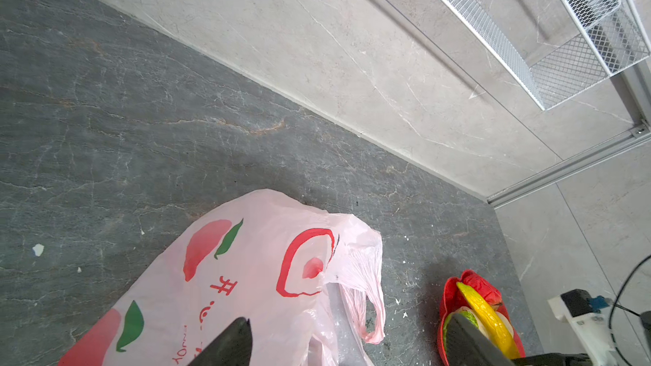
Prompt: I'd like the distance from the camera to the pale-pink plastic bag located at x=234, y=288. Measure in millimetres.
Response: 178 millimetres

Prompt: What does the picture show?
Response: A pink plastic bag with fruit prints and a red container of colorful items sit on a dark marbled surface, with a white wire rack on the pale tiled wall behind.

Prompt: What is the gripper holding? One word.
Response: Nothing

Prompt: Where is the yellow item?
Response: The yellow item is in the red container on the dark countertop.

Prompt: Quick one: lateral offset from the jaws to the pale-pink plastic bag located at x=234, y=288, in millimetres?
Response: 82 millimetres left

